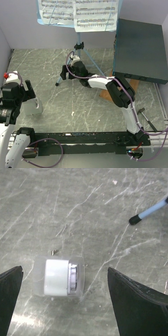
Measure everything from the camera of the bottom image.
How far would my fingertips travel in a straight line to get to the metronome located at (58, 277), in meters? That's about 0.011 m.
